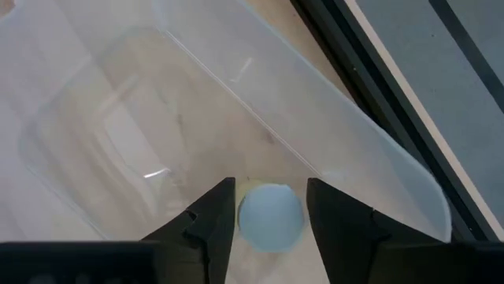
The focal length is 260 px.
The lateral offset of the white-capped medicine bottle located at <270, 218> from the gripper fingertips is 0.3 cm to the left.
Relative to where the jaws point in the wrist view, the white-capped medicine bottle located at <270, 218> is 0.3 cm down.
